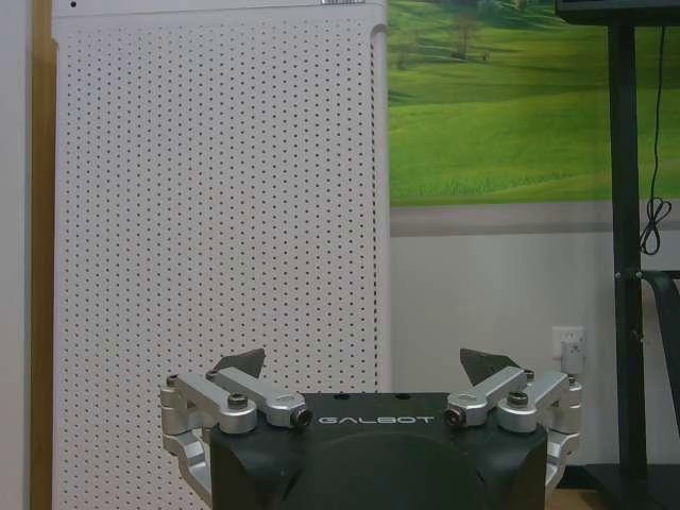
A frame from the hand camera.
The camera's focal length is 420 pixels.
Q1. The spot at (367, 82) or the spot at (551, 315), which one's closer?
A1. The spot at (367, 82), by the look of it.

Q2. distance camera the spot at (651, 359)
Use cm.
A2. Depth: 111.6 centimetres.

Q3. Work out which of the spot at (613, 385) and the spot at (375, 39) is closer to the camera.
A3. Should be the spot at (375, 39).

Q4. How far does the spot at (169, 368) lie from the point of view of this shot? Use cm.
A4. I'd say 65.4 centimetres.

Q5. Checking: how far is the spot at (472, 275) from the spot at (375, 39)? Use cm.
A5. It's about 70.1 centimetres.

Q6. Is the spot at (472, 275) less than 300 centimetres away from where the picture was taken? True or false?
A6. True

